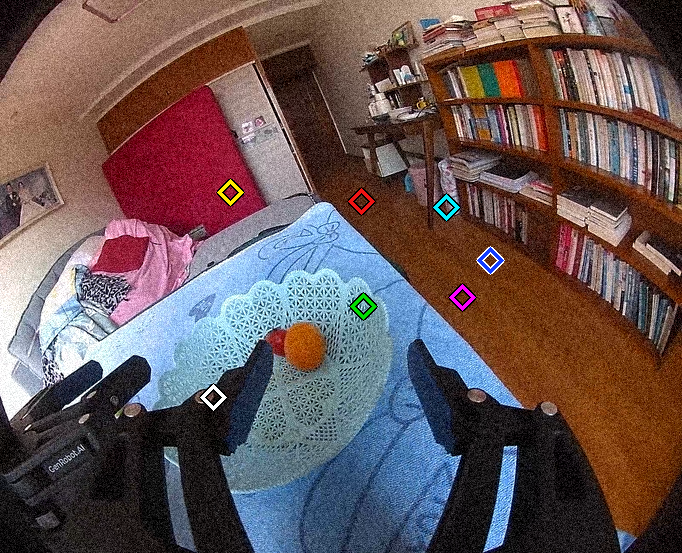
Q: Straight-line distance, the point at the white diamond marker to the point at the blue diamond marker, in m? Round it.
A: The segment joining the point at the white diamond marker and the point at the blue diamond marker has a length of 1.5 metres.
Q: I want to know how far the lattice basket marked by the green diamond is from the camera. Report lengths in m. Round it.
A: The camera is separated from the lattice basket marked by the green diamond by 0.2 metres.
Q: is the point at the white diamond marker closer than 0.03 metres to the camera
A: No.
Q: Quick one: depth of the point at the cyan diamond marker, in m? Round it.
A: The distance between the lens and the point at the cyan diamond marker is 1.8 metres.
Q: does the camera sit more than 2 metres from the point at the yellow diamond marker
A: Yes.
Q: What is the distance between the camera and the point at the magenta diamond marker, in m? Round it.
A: From the lens, the point at the magenta diamond marker is about 1.1 metres away.
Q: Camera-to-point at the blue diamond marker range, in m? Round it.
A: In this image, the depth of the point at the blue diamond marker is roughly 1.2 metres.
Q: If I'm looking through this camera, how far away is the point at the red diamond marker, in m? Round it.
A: Measured from the camera, the point at the red diamond marker is 2.6 metres away.
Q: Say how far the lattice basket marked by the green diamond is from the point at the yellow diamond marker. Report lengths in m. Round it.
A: The lattice basket marked by the green diamond and the point at the yellow diamond marker sit about 3.0 metres from each other.
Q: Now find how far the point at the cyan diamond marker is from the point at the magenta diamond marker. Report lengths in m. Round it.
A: The vector from the point at the magenta diamond marker to the point at the cyan diamond marker has a length of 0.9 metres.
